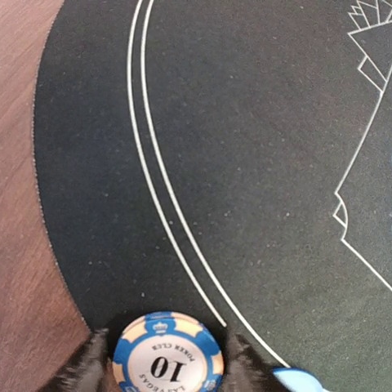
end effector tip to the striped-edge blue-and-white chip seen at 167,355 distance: 1 centimeter
